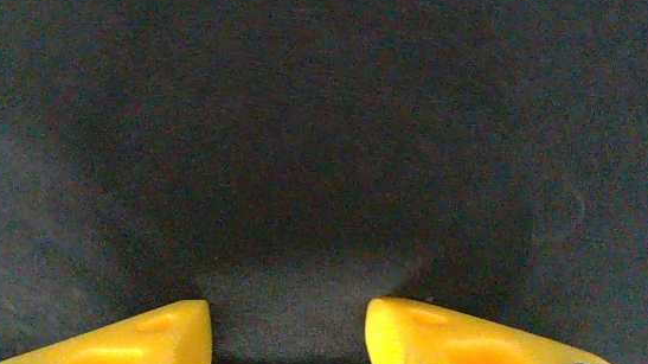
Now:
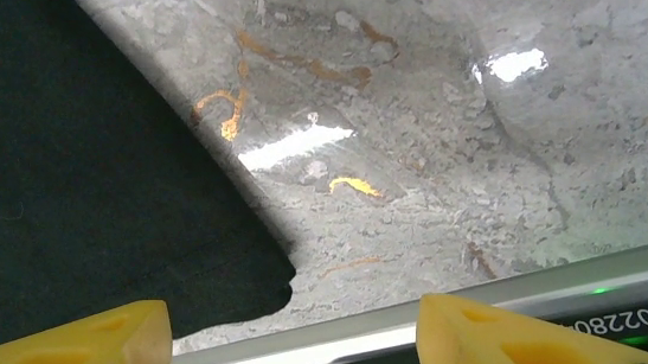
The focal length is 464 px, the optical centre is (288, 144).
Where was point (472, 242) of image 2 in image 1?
out of view
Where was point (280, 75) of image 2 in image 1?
out of view
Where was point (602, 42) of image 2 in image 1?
out of view
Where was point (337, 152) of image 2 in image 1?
out of view
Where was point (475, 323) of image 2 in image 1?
on the gripper
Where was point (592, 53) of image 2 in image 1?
out of view
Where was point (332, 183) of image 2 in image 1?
out of view
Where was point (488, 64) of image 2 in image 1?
out of view
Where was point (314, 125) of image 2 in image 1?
out of view
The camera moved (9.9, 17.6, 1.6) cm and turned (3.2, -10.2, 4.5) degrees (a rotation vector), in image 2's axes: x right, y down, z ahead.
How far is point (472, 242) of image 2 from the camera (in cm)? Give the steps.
Match in image 1: out of view, so can't triangulate
Estimated depth ≈ 13.1 cm
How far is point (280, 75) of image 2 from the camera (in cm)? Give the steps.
Match in image 1: out of view, so can't triangulate
Estimated depth ≈ 11.8 cm
